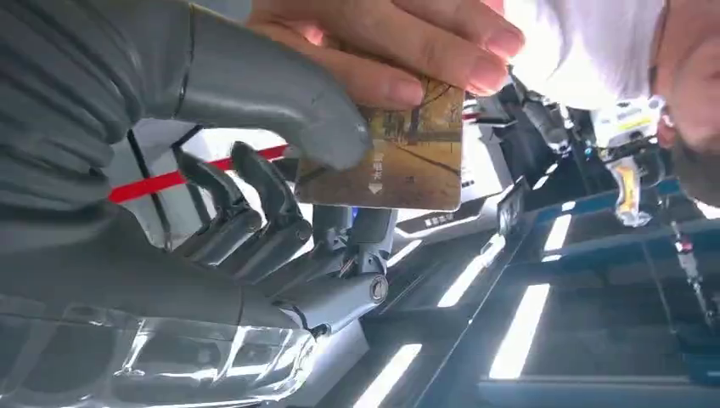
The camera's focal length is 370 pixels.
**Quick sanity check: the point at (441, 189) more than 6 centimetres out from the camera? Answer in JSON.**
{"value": true}

